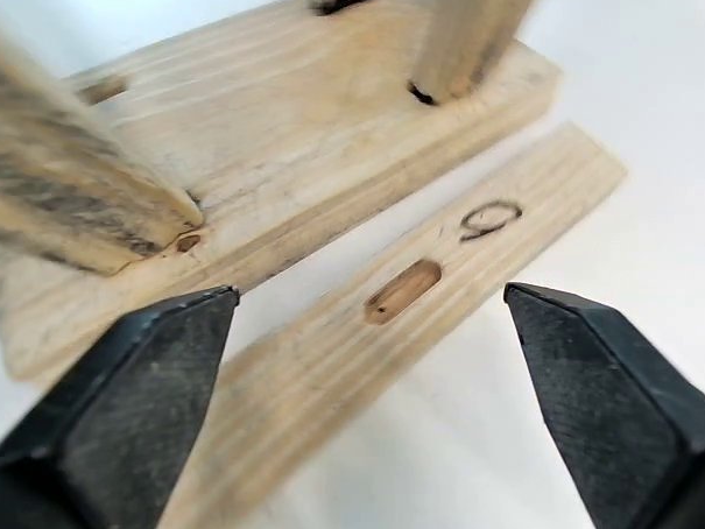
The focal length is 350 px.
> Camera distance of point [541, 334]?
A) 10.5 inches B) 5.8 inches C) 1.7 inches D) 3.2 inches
D
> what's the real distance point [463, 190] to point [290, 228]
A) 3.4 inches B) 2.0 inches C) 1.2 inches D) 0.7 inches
A
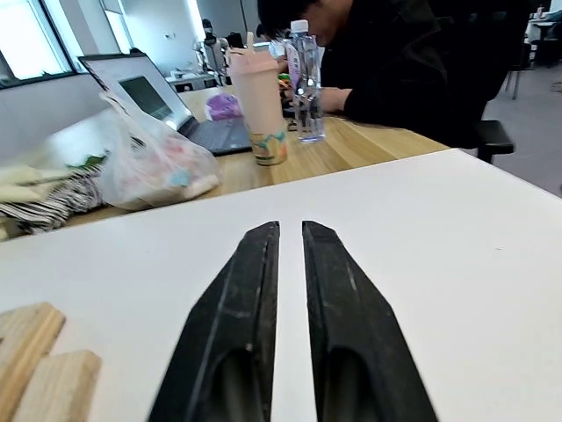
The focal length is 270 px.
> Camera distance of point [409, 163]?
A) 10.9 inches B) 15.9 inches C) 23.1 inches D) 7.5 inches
B
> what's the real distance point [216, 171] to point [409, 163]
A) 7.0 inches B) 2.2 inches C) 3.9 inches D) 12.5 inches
D
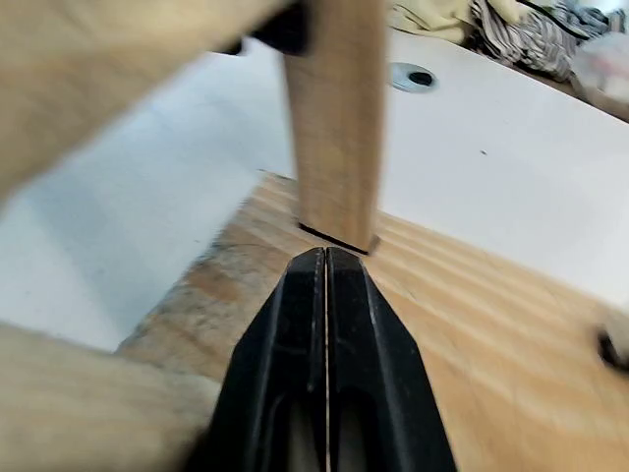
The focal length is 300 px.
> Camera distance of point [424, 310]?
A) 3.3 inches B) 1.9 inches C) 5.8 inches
C
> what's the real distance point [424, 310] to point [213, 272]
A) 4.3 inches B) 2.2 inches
A
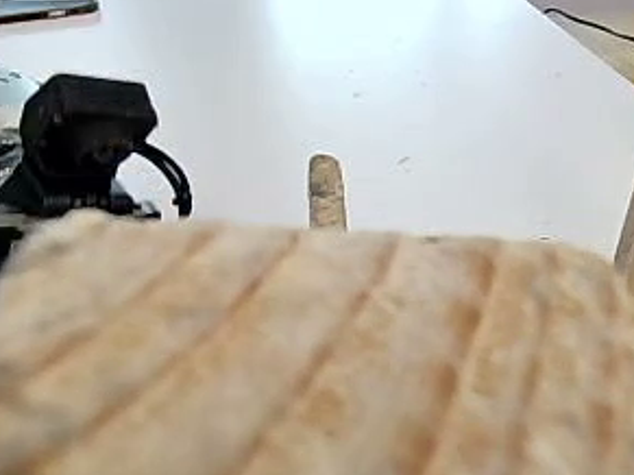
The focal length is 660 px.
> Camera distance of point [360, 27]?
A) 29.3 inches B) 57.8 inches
A
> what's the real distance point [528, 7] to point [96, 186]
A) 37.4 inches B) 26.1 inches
B
